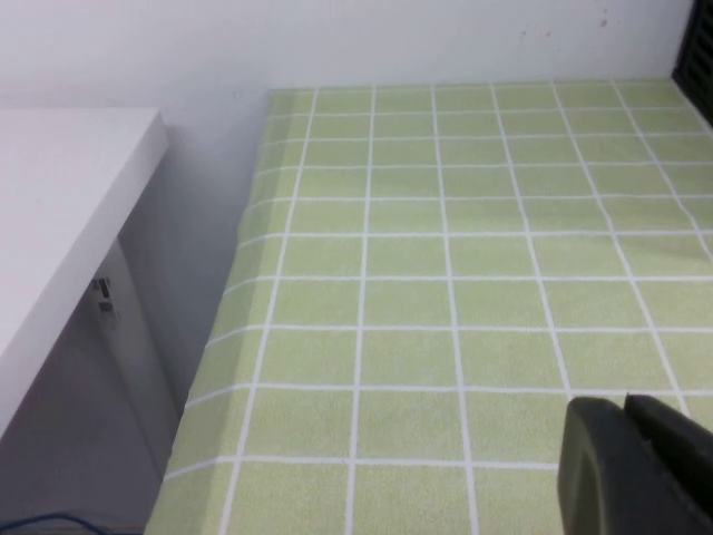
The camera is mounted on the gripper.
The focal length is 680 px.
| the point at [682, 380] depth (from camera) | 31.8 centimetres |
| far object the white cabinet @ [56, 213] vs the point at [159, 30] | The point at [159, 30] |
| dist the point at [238, 499] to the white cabinet @ [56, 213] | 28.1 centimetres |
| distance between the point at [550, 506] and the point at [274, 514] | 10.9 centimetres |
| farther from camera (the point at [550, 506] vs the point at [97, 190]) | The point at [97, 190] |
